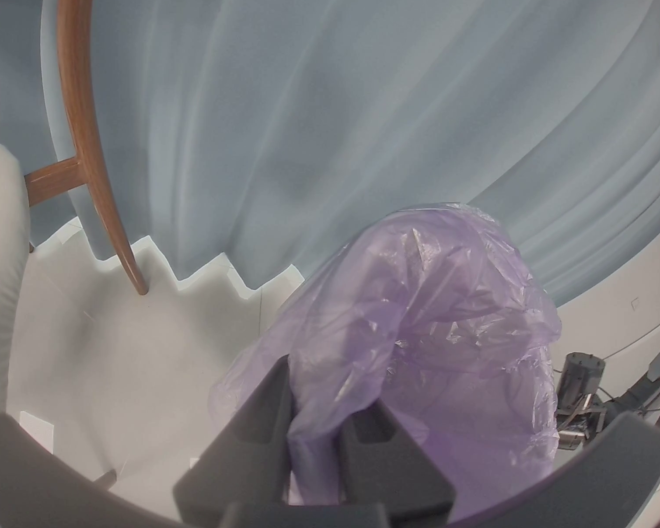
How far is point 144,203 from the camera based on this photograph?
14.16 inches

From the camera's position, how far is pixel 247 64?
0.167 metres

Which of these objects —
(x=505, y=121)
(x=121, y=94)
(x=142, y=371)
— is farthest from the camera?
(x=142, y=371)

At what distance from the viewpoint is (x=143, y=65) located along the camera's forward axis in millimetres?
156

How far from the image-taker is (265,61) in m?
0.179

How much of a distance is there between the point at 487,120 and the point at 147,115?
0.502 m

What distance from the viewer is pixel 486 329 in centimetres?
15.7

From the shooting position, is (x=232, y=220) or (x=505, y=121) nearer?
(x=505, y=121)

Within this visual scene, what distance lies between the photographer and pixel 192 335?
18.23 inches

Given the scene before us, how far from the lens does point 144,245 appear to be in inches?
18.23

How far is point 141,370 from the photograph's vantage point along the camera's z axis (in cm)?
36.4

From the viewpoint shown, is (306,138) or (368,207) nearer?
(306,138)

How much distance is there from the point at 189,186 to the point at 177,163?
1.39 inches

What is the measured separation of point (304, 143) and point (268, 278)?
33.9 cm

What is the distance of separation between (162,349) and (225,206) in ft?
1.147

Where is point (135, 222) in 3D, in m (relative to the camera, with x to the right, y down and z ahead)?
(-0.421, -0.081, 0.382)

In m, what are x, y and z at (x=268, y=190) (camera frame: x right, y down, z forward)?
(-0.101, -0.122, 0.355)

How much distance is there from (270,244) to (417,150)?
314mm

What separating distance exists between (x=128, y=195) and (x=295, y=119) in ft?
1.101

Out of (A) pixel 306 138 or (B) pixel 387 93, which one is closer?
(B) pixel 387 93

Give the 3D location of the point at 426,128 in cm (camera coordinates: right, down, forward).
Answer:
(16.4, -21.8, 32.0)

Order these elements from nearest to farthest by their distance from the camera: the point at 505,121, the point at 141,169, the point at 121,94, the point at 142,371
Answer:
1. the point at 121,94
2. the point at 505,121
3. the point at 141,169
4. the point at 142,371

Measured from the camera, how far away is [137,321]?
40.0 centimetres
